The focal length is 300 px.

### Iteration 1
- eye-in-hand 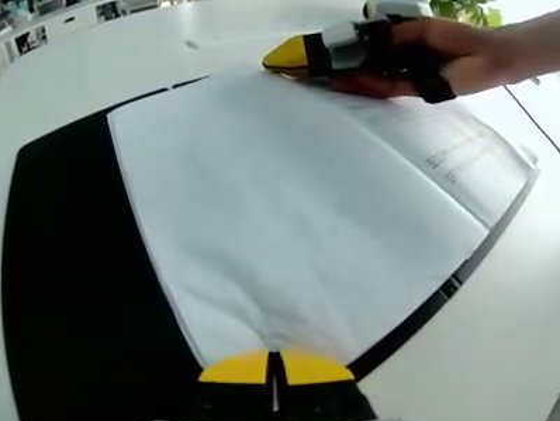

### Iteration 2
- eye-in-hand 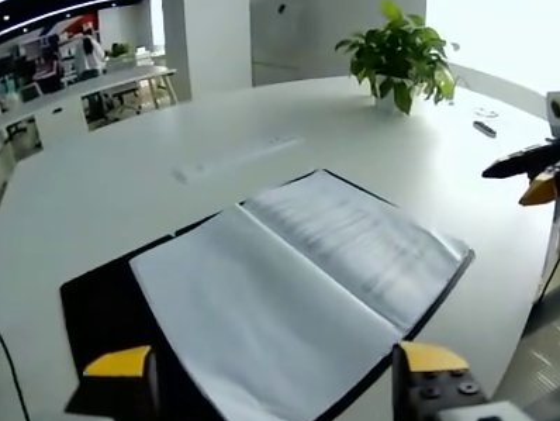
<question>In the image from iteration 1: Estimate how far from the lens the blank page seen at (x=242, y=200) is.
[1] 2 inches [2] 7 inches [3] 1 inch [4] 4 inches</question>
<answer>2</answer>
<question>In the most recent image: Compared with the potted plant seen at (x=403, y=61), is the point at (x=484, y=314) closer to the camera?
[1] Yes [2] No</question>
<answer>1</answer>
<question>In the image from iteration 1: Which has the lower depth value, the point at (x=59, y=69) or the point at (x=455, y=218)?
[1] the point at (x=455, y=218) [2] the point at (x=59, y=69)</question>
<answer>1</answer>
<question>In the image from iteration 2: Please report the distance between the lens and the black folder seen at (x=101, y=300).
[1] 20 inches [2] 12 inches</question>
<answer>2</answer>
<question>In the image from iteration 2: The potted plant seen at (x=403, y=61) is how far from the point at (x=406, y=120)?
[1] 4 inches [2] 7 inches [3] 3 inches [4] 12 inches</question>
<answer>2</answer>
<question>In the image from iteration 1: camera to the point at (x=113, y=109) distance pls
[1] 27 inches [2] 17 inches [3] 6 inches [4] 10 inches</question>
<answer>4</answer>
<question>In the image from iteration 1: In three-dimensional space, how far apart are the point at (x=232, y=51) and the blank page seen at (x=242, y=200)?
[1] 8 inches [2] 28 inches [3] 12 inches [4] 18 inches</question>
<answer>3</answer>
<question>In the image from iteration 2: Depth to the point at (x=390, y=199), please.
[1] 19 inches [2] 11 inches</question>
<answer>1</answer>
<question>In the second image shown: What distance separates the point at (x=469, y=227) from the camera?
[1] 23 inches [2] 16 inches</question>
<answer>2</answer>
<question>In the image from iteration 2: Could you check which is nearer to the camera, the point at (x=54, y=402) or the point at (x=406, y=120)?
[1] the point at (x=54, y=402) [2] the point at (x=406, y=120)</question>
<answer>1</answer>
